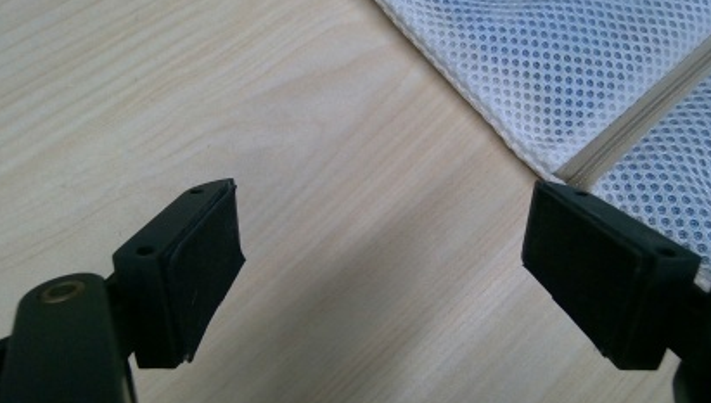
**Of the two, point <582, 35> and point <0, 274>, which one is farther back?**
point <582, 35>

**Determine whether point <125, 262> or point <526, 102> is closer to the camera.**
point <125, 262>

**Measure how far point <526, 102> and point <704, 234> are from each other. I need it in centimeters. No need to be exact.**
8

**Is point <552, 139> less than 8 centimetres away from where the picture was taken? Yes or no?**
no

